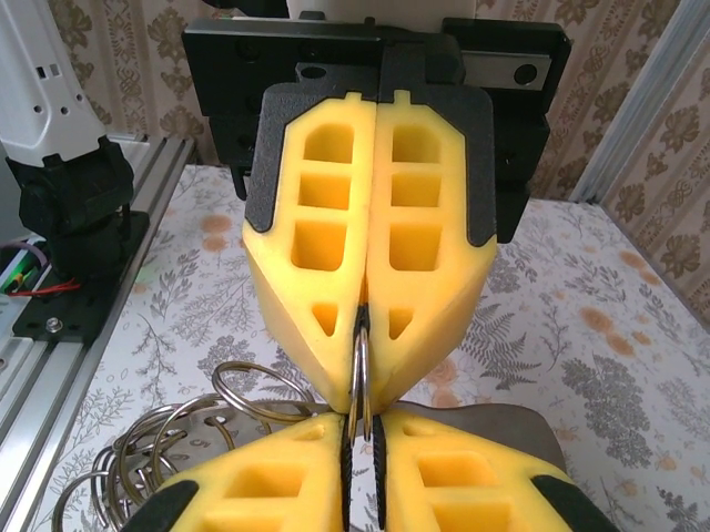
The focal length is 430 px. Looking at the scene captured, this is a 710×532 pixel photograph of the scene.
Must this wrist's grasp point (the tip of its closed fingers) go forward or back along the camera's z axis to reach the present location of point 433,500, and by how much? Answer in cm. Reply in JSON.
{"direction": "back", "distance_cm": 3.6}

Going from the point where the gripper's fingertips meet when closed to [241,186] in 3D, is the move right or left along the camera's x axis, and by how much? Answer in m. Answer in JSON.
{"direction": "left", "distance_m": 0.043}

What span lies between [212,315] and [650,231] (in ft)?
2.27

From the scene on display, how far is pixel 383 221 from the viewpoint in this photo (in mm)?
87

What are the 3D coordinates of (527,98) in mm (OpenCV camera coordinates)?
(50, -49, 126)

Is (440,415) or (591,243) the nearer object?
(440,415)

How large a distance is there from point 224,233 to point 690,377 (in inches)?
22.77

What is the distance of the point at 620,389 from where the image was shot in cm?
46.1

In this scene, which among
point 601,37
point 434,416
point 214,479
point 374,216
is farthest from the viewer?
point 601,37

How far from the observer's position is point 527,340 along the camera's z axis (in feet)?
1.62

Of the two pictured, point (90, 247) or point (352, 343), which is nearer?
point (352, 343)

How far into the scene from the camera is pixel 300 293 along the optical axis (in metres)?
0.08

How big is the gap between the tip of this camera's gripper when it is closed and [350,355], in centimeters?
2.5

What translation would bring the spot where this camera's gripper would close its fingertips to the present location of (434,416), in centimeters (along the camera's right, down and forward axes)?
(6.9, 10.4, 30.8)

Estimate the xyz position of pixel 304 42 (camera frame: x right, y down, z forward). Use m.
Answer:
(-0.014, -0.057, 0.110)

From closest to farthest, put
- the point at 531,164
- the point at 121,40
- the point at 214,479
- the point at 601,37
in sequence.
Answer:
the point at 214,479, the point at 531,164, the point at 121,40, the point at 601,37

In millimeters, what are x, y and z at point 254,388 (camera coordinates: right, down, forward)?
(-94, 112, 394)

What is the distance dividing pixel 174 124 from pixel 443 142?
70.8 cm

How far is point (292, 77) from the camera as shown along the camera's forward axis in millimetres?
116

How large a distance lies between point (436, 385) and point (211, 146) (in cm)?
54.1

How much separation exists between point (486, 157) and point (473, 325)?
0.43m

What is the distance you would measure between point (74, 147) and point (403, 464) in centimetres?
40.0

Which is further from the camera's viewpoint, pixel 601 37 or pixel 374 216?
pixel 601 37

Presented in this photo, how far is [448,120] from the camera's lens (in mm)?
96

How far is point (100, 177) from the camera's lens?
381 mm

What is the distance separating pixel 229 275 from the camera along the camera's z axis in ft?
1.63

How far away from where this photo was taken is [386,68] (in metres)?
0.10
